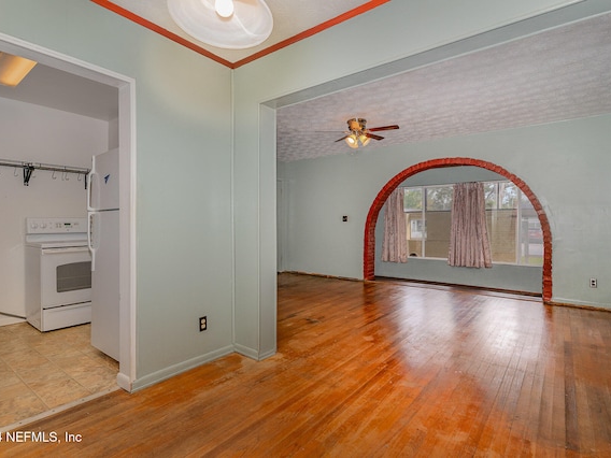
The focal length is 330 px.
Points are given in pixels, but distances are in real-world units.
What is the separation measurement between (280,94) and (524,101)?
10.6 feet

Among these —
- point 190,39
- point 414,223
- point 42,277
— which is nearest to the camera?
point 190,39

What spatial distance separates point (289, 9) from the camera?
7.38 ft

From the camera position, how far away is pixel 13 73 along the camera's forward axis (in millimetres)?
3153

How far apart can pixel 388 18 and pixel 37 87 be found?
3.70 m

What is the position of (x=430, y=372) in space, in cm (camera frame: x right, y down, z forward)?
(99, 114, 261)

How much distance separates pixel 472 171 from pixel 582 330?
4.12 m

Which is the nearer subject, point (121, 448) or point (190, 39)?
point (121, 448)

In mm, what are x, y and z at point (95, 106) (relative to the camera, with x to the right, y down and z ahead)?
(-2622, -1522, 4110)

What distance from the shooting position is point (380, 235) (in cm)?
824

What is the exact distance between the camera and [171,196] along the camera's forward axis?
2.53m

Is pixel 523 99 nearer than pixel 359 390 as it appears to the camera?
No

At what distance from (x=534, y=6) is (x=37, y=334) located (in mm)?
4918

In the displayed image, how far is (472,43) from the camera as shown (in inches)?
73.7

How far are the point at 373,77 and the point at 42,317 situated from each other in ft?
13.3

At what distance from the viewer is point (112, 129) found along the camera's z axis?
4645 mm

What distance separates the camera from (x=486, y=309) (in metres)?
4.56

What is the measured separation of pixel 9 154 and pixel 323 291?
4.67 meters

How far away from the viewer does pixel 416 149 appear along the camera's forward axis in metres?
6.05

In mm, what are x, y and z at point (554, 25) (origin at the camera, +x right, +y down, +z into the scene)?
(1288, -1055, 1699)

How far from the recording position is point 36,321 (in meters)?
3.68

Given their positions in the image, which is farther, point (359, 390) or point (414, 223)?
point (414, 223)

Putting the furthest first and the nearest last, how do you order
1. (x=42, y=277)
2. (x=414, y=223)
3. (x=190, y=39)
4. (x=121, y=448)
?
(x=414, y=223)
(x=42, y=277)
(x=190, y=39)
(x=121, y=448)
